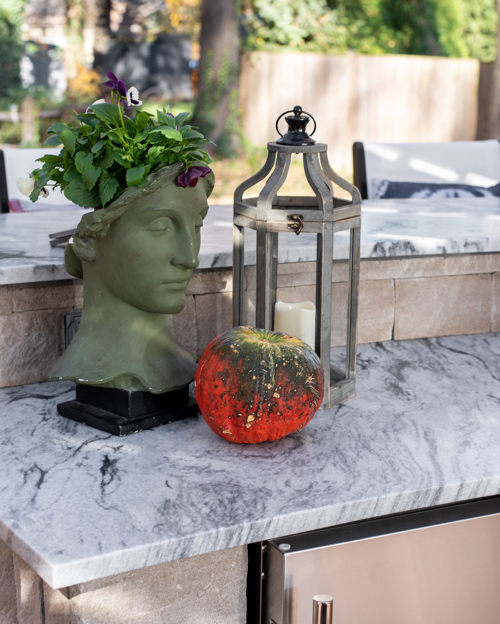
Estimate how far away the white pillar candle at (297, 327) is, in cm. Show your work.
Endpoints: (312, 302), (312, 348)
Actual size ≈ 8.6 cm
Size in the image = 348 - 302 = 46 px
Focal length ≈ 740 px
Depth = focal length × actual size / size in the image = 740 × 8.6 / 46 = 138.3 cm
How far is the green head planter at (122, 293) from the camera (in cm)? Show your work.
Endpoints: (179, 163), (150, 392)
Actual size ≈ 37.4 cm
Size in the image = √((179 - 150)² + (392 - 163)²) = 231 px
Depth = focal length × actual size / size in the image = 740 × 37.4 / 231 = 119.8 cm
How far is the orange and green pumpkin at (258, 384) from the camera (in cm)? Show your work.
Endpoints: (194, 384), (324, 384)
Actual size ≈ 19.8 cm
Size in the image = 324 - 194 = 130 px
Depth = focal length × actual size / size in the image = 740 × 19.8 / 130 = 112.7 cm
